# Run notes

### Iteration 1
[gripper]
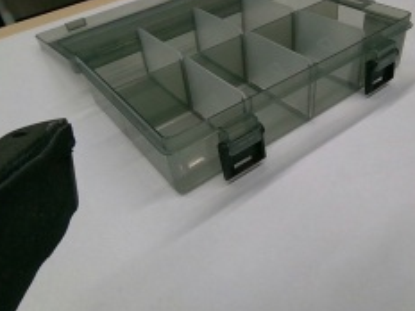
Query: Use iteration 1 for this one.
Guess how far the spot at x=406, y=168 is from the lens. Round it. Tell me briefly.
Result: Around 0.20 m.

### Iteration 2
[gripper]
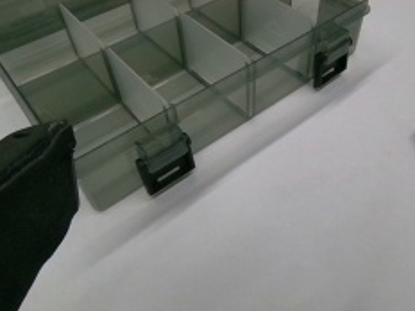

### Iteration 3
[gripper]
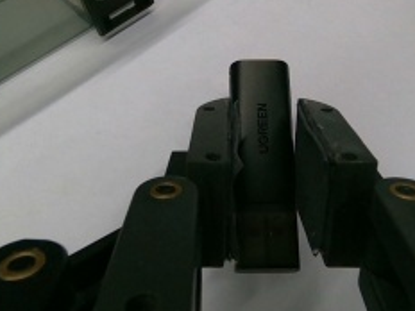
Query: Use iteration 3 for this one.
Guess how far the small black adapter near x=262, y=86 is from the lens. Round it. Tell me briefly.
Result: 0.10 m from the camera.

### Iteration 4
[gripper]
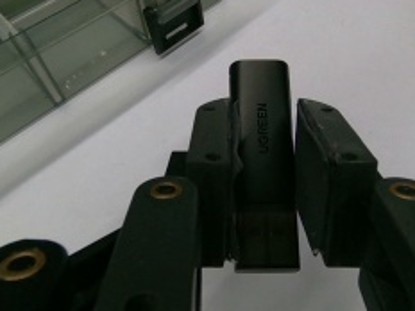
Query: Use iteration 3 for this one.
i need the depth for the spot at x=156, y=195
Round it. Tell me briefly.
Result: Roughly 0.07 m.
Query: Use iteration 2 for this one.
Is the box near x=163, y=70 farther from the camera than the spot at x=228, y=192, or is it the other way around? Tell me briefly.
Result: That's the box near x=163, y=70.
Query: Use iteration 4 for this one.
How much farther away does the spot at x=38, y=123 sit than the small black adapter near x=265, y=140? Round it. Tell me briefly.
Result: Around 0.07 m, I think.
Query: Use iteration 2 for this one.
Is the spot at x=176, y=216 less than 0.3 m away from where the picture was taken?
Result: yep
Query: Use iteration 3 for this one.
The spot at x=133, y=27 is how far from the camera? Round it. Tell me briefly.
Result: Roughly 0.16 m from the viewpoint.
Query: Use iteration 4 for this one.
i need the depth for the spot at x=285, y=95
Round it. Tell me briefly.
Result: It's 0.10 m away.
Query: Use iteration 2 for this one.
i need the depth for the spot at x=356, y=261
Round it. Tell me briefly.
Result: The camera is 0.16 m from the spot at x=356, y=261.
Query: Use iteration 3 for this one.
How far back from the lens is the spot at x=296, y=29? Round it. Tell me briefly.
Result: 0.16 m or so.
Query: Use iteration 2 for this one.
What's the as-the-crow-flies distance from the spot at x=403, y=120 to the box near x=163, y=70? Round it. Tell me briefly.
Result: 0.15 m
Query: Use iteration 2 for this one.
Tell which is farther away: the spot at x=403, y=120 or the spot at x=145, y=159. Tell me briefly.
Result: The spot at x=403, y=120 sits farther back.
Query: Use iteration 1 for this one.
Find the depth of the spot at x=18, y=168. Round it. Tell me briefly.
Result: Depth: 0.08 m.
